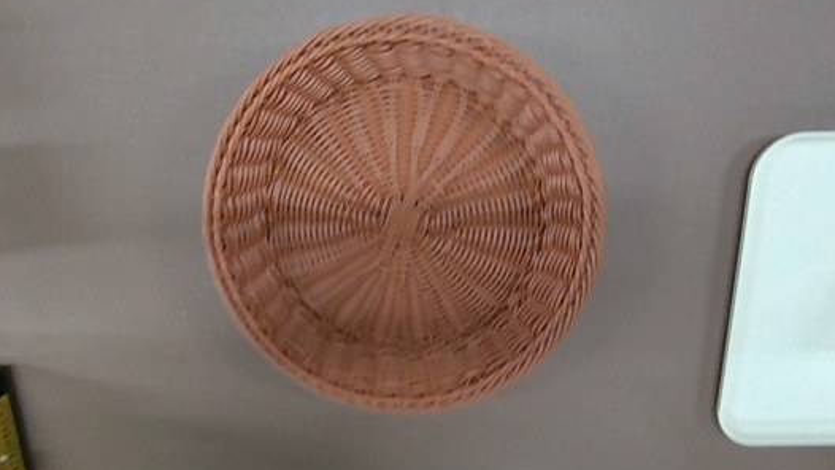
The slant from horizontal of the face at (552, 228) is 60°.
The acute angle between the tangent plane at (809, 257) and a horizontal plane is 1°.
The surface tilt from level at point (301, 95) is 62°.
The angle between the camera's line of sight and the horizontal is 77°.
